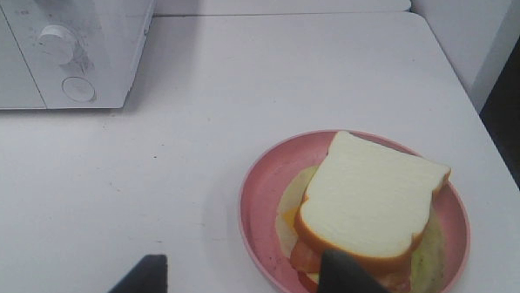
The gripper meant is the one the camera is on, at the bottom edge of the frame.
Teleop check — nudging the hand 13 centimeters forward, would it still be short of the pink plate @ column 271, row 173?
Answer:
Yep
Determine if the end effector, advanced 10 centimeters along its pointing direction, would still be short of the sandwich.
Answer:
Yep
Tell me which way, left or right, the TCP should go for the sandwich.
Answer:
Right
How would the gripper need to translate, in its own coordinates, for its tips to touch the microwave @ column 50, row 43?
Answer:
18.3 centimeters to the left, then 3.5 centimeters up, then 35.8 centimeters forward
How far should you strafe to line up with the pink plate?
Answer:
3.8 centimeters to the right
